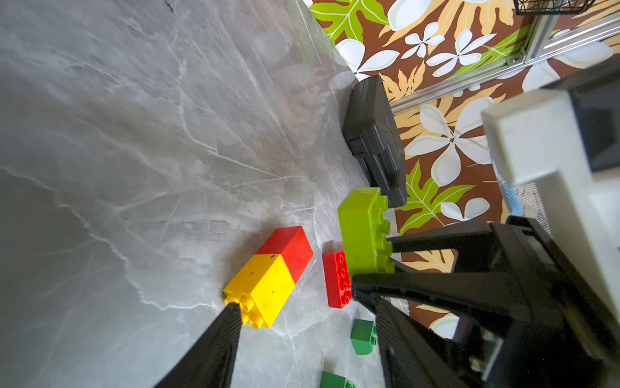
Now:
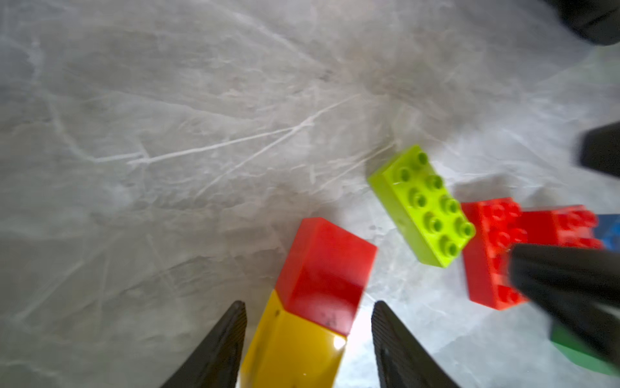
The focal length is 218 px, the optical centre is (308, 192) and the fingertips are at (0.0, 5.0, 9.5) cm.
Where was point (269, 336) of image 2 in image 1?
[268, 265]
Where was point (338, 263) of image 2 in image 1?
[300, 245]
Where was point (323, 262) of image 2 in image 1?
[296, 243]
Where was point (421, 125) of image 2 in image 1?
[323, 205]
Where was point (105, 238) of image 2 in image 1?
[184, 185]
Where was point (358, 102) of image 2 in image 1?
[305, 180]
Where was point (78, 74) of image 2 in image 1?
[199, 91]
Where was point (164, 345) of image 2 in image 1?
[193, 267]
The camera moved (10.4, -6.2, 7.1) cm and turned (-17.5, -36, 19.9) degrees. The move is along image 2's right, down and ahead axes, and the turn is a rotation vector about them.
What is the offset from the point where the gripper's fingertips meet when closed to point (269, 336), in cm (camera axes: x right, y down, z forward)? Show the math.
Match in image 1: (268, 265)
Lens distortion: small
With the camera's turn undone = (268, 265) rotated by (17.5, 36, -19.9) degrees = (427, 183)
Shift in x = 427 - 269 = 158 px
Pixels from centre = 427 - 308 = 119 px
Depth = (focal length · move right - pixels from centre · move ahead) / shift = (218 · 10.4 - 119 · 7.1) / 158 = (2267.2 - 844.9) / 158 = 1422.3 / 158 = 9.0 cm
Right of the camera ≈ -1.6 cm
Down from the camera ≈ 5.6 cm
Offset = (right, down, depth) - fingertips = (-1.6, 5.6, 9.0) - (0.0, 5.0, 9.5) = (-1.6, 0.6, -0.5) cm
Would closing now pinch that exact spot? yes
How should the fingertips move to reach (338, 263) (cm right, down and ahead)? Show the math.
Match in image 1: (300, 245)
Lens distortion: small
With the camera's turn undone = (300, 245) rotated by (17.5, 36, -19.9) degrees = (462, 152)
Shift in x = 462 - 338 = 124 px
Pixels from centre = 462 - 308 = 154 px
Depth = (focal length · move right - pixels from centre · move ahead) / shift = (218 · 10.4 - 154 · 7.1) / 124 = (2267.2 - 1093.4) / 124 = 1173.8 / 124 = 9.5 cm
Right of the camera ≈ 1.3 cm
Down from the camera ≈ 2.9 cm
Offset = (right, down, depth) - fingertips = (1.3, 2.9, 9.5) - (0.0, 5.0, 9.5) = (1.3, -2.1, 0.0) cm
Would closing now pinch that exact spot? no
